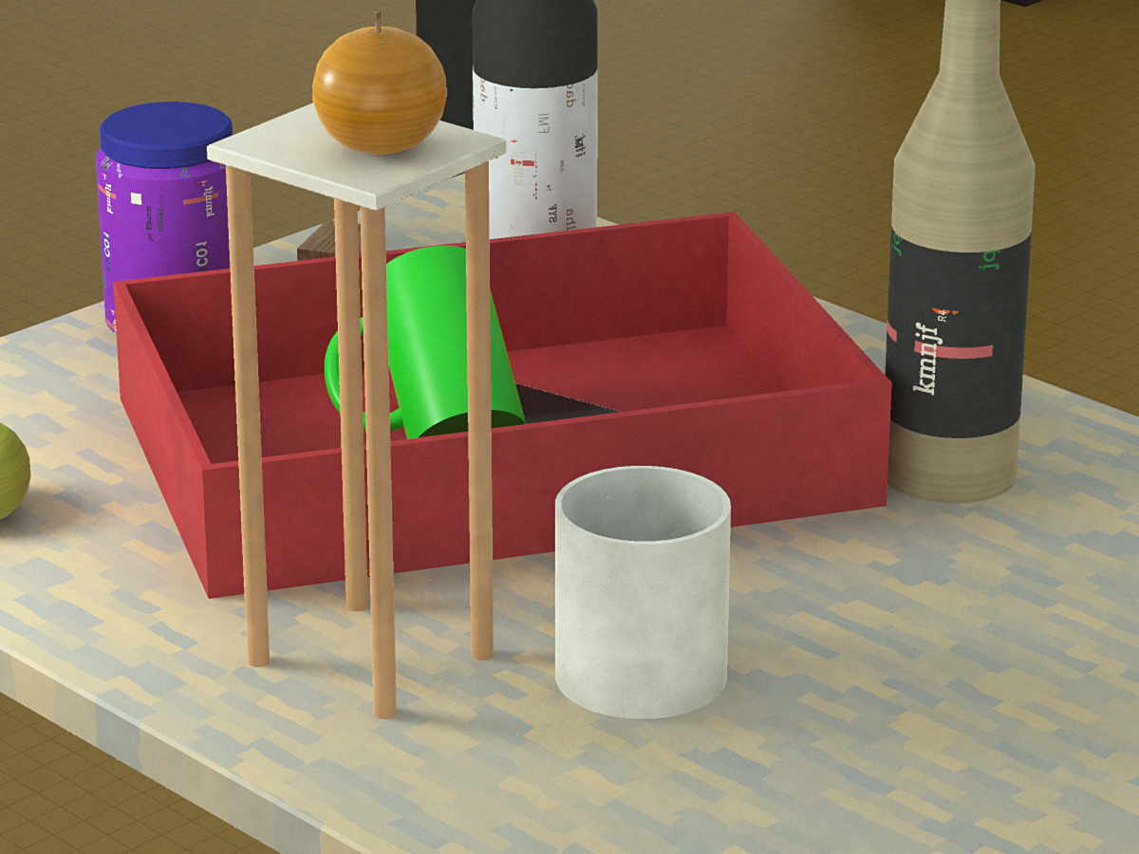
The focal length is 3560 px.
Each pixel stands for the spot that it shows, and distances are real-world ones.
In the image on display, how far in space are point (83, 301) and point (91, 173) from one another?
406 millimetres

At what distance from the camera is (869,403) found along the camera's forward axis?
6.335 ft

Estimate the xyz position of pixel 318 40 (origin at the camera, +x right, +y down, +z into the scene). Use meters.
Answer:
(-0.345, -0.532, 4.887)

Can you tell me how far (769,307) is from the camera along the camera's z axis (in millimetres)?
2096

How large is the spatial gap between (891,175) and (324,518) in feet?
8.670

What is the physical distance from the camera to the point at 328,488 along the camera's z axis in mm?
1856

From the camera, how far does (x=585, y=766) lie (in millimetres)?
1708

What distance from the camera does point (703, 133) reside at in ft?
14.959

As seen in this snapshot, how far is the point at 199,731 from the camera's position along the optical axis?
173.8cm

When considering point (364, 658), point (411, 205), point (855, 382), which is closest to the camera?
point (364, 658)

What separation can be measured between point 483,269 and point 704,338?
18.35 inches

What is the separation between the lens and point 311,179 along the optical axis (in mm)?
1645

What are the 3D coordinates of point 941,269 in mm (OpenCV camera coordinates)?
(199, -85, 1907)

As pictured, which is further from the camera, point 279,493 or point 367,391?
point 279,493

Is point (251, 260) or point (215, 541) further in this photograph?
point (215, 541)

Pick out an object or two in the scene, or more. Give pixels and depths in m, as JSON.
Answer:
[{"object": "mug", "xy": [642, 594], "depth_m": 1.720}]

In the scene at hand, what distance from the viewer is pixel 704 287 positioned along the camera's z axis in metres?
2.163

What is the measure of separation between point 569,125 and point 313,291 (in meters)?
0.191
